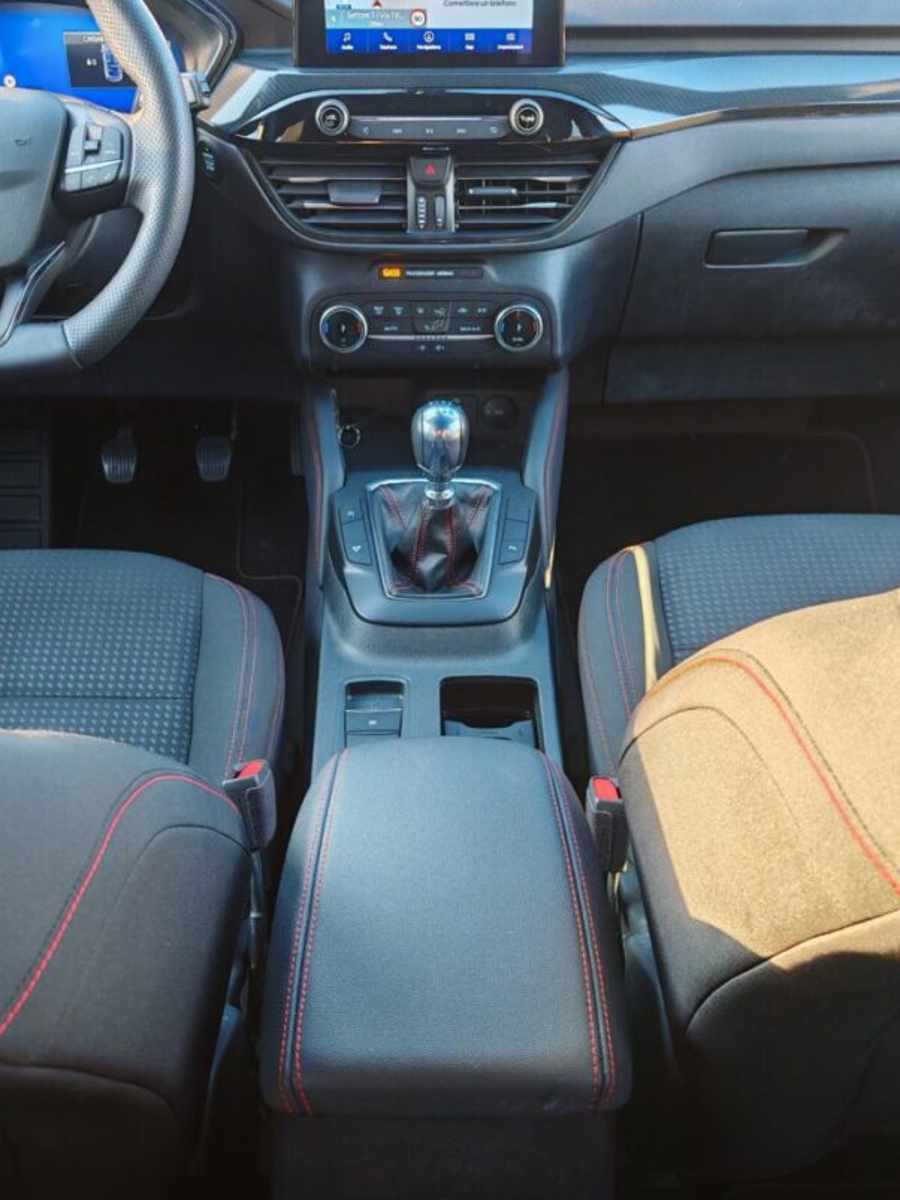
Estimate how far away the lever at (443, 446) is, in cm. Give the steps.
Edge pixels: (439, 399), (439, 505)
Actual size ≈ 9.1 cm
Size in the image = 505 - 399 = 106 px
Focal length ≈ 1190 px
Distance = focal length * actual size / size in the image = 1190 * 9.1 / 106 = 102.2 cm
